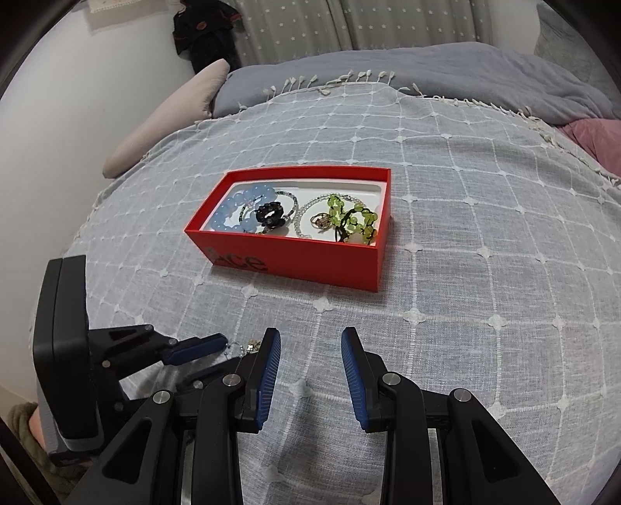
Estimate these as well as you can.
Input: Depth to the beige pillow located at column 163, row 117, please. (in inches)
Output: 24.4 in
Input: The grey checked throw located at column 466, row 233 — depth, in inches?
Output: 7.7 in
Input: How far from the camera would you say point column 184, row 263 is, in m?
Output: 0.265 m
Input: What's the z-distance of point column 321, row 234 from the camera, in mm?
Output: 188 mm
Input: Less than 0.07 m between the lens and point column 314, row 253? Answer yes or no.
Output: no
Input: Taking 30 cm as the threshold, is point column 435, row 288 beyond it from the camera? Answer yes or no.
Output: no
